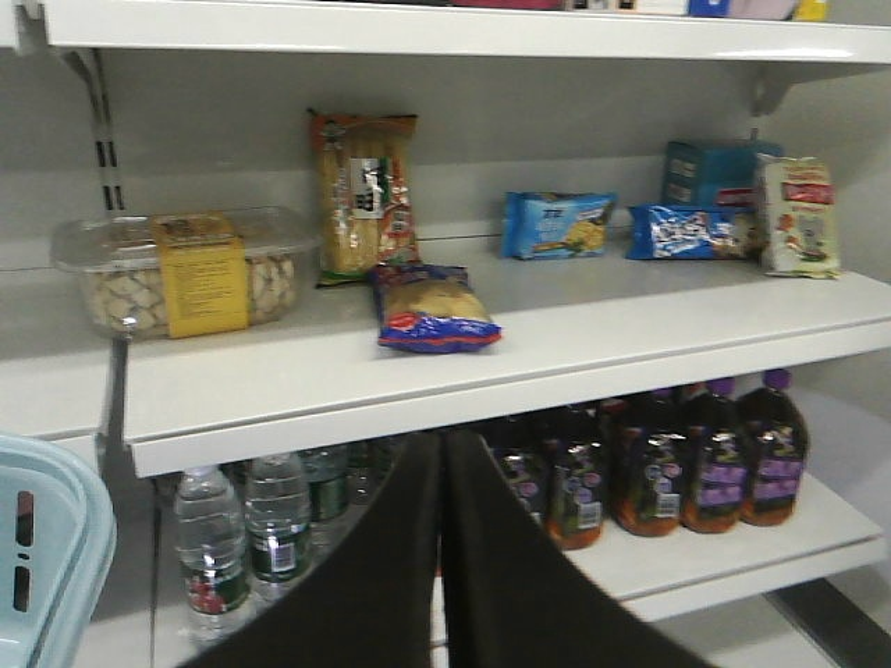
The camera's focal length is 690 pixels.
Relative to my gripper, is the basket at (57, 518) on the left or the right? left
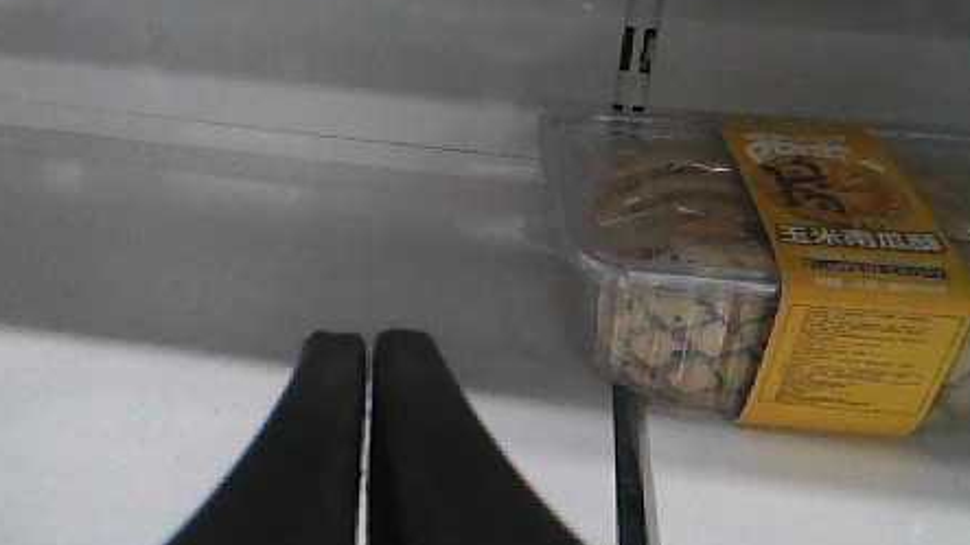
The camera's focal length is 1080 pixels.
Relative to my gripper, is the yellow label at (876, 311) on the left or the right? right
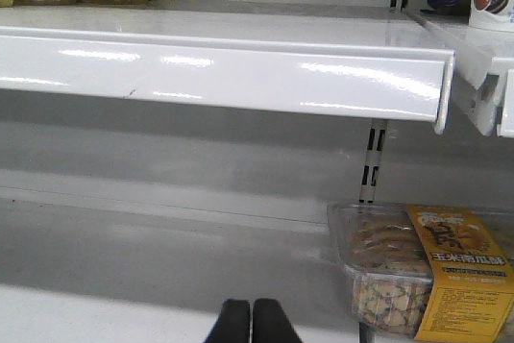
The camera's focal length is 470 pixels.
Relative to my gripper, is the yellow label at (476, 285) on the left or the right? right
